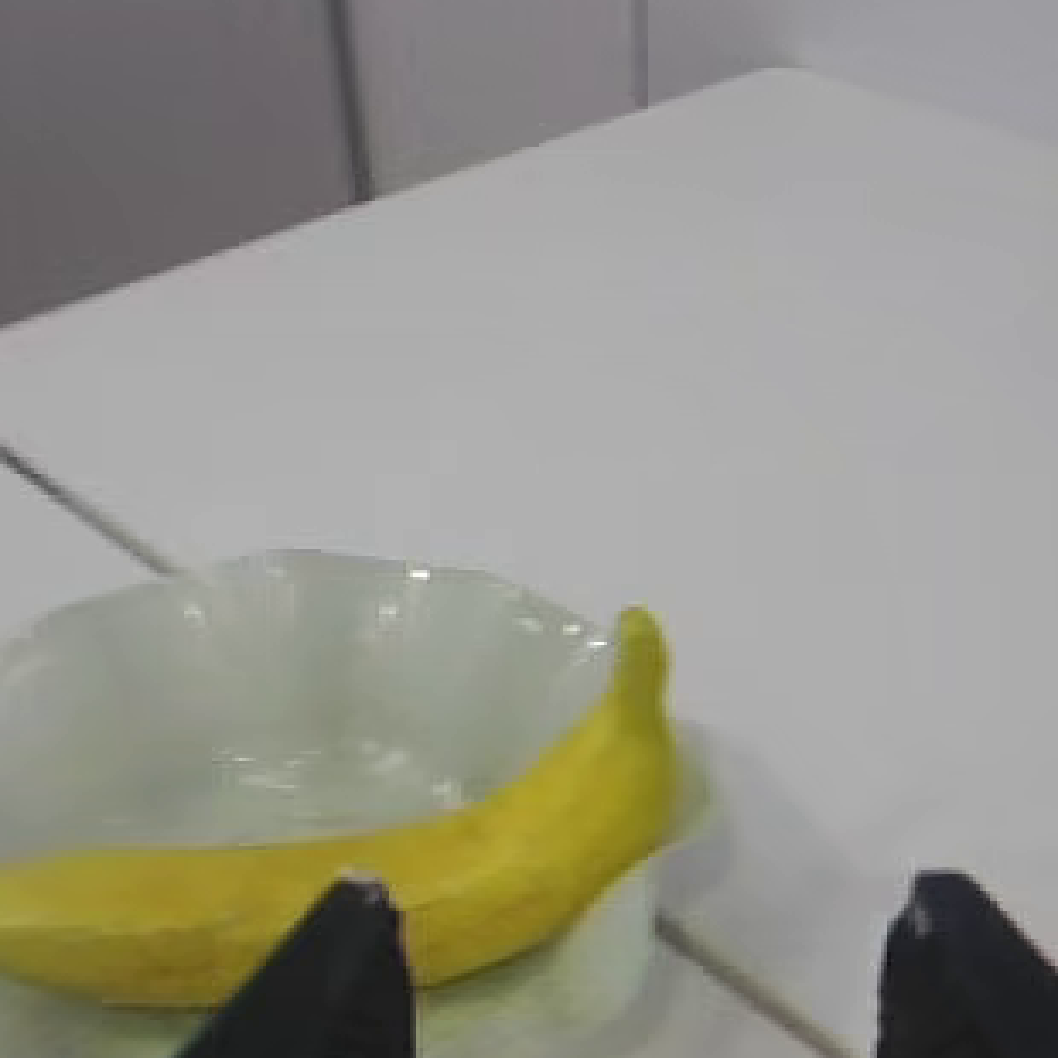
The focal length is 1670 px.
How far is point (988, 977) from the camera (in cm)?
9.9
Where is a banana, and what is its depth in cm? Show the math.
Position in the image: (114, 926)
Opposite edges: (70, 991), (675, 739)
Span in the image = sqrt((675 - 70)^2 + (991 - 739)^2) = 655 px
Actual span: about 16.6 cm
Depth = focal length * actual span / span in the image = 1670 * 16.6 / 655 = 42.3 cm
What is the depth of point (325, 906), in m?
0.11
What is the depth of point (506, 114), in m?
1.34
